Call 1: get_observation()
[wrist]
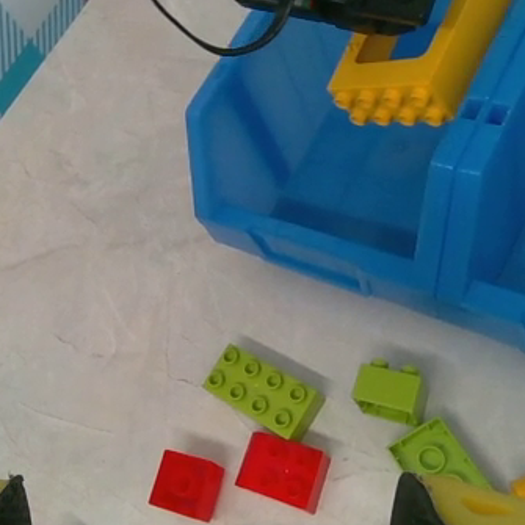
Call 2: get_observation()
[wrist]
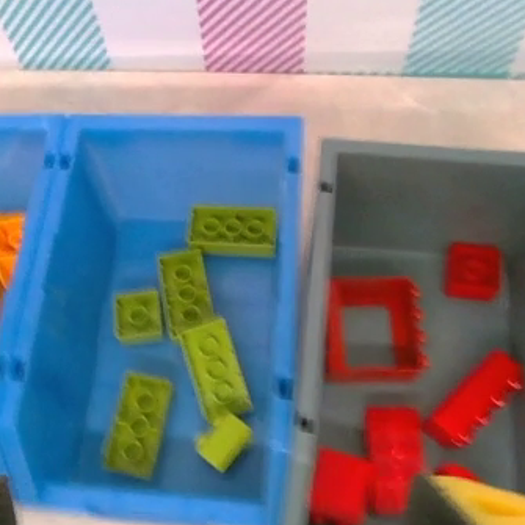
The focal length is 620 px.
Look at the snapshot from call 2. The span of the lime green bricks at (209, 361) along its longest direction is 0.06 m.
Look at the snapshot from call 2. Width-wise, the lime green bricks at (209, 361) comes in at 0.03 m.
